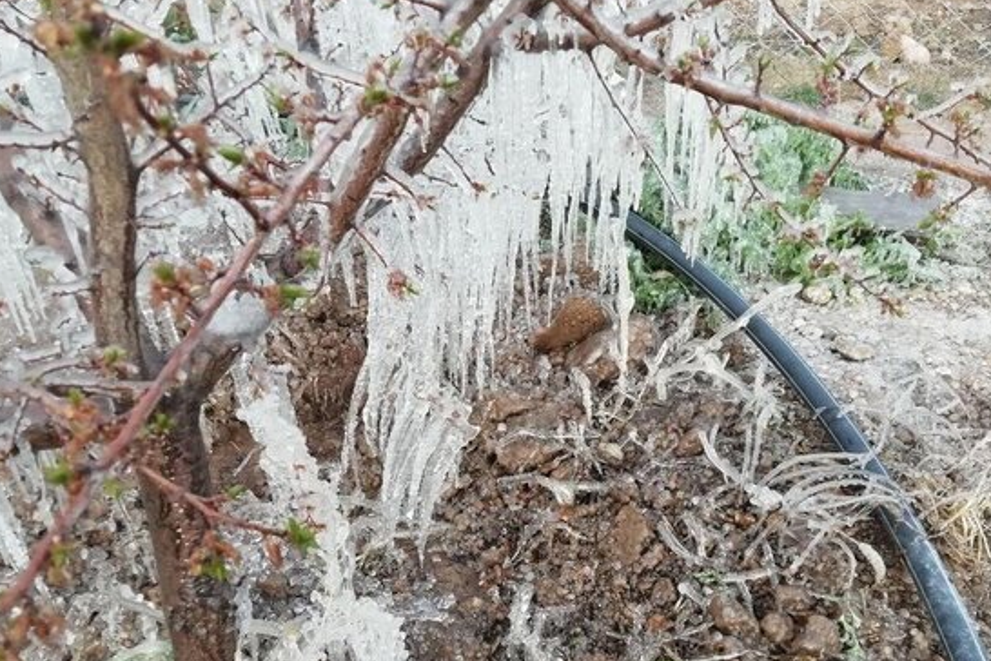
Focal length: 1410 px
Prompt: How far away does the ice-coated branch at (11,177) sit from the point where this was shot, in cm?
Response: around 105.8cm

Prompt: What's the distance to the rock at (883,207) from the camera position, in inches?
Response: around 74.7in

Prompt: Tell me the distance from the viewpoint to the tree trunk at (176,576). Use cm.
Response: around 115.9cm

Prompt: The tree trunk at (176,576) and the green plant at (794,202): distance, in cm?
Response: around 99.1cm

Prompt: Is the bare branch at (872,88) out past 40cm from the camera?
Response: yep

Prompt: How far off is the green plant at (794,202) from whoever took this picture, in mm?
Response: around 1803mm

